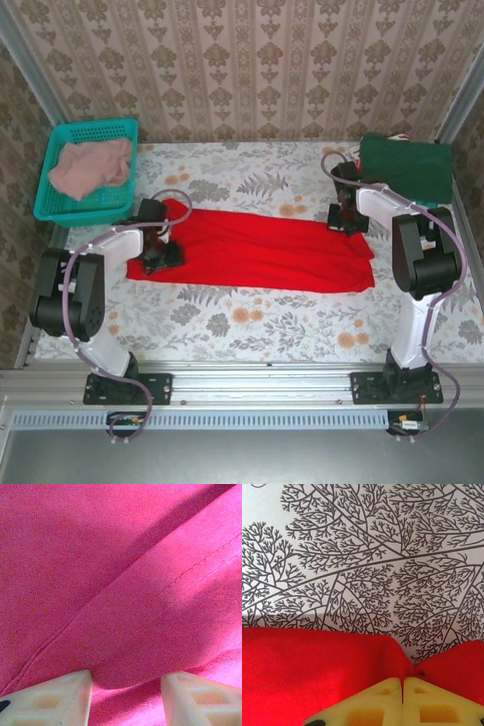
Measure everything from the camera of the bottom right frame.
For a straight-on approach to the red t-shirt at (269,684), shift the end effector 48mm to the left and 4mm up.
